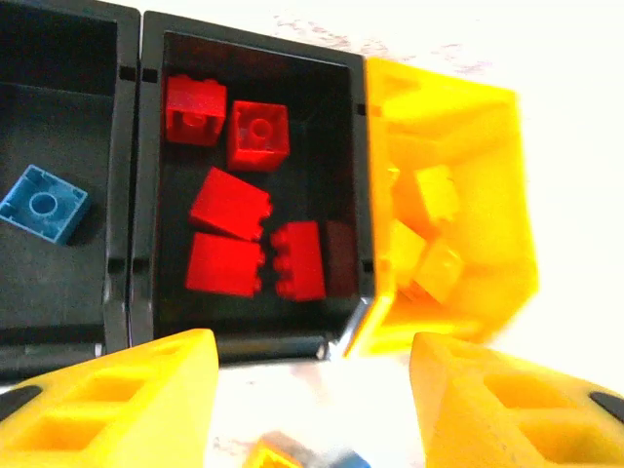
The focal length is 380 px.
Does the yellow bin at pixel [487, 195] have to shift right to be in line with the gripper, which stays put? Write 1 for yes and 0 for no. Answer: 0
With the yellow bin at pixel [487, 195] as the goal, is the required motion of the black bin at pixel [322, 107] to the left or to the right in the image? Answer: Right
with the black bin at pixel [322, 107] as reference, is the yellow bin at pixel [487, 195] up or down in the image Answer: Down
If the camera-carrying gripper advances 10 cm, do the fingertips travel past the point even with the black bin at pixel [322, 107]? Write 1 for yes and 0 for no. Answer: 0
